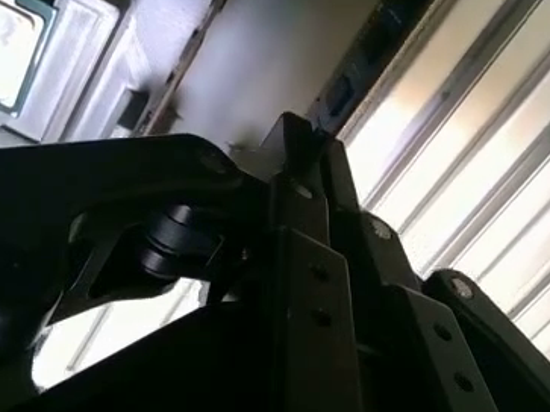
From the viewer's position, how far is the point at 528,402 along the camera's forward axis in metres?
0.094

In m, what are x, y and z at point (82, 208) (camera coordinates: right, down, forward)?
(-0.027, 0.000, 0.084)

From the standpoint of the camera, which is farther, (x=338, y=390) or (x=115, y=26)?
(x=115, y=26)

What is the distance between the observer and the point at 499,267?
0.229 metres

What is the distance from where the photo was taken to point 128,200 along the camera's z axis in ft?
0.298

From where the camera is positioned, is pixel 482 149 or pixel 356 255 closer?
pixel 356 255

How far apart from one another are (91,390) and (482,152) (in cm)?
16.8

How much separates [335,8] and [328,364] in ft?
0.409

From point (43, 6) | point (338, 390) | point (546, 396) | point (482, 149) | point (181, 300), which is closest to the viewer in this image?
point (338, 390)

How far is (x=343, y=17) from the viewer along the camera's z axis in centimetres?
17.3

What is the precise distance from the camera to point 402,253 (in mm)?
113

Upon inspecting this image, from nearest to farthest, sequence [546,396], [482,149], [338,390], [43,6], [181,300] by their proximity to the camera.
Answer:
1. [338,390]
2. [546,396]
3. [43,6]
4. [482,149]
5. [181,300]

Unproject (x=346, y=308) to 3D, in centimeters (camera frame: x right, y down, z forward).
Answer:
(1.0, 1.4, 8.6)

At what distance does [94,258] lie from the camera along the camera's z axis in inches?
3.69

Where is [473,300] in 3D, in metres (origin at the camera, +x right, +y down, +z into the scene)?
(0.037, 0.017, 0.111)

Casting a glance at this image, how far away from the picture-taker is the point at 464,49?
18.6 cm

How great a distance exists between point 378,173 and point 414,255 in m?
0.039

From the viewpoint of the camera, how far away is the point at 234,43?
177 mm

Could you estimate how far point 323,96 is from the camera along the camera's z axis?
0.520 ft

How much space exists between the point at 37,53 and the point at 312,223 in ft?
0.360

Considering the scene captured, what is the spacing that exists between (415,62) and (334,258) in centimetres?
11.3

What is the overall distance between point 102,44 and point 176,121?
0.110 feet

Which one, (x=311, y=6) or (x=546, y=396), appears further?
(x=311, y=6)
